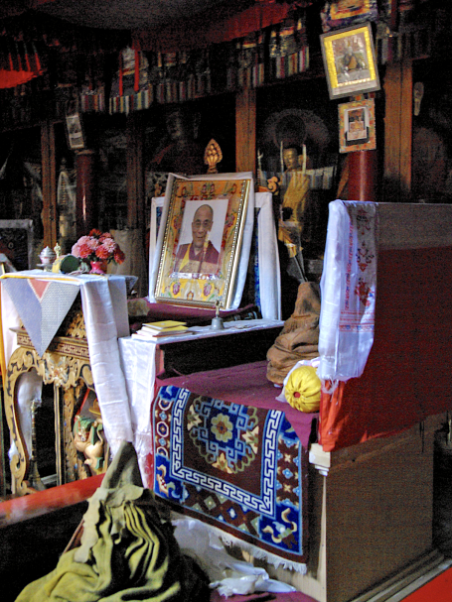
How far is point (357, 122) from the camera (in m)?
4.352
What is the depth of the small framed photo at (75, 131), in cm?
659.0
